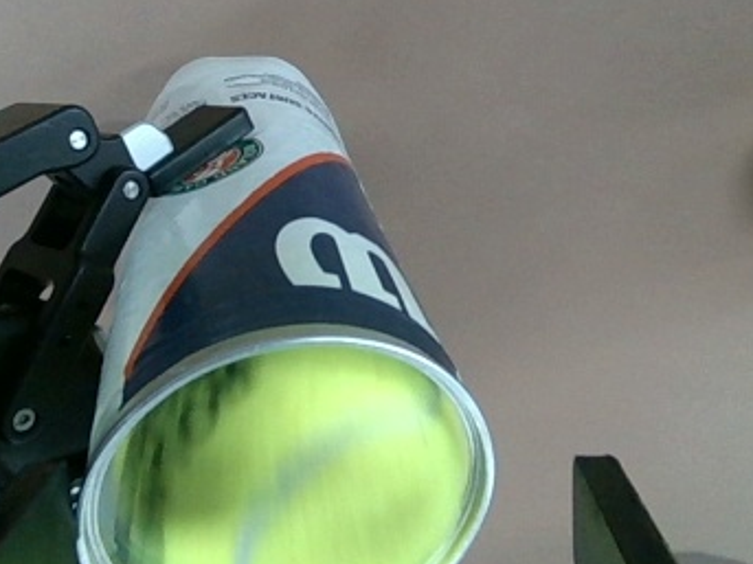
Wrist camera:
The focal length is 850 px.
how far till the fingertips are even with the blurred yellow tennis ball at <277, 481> 0.033 metres
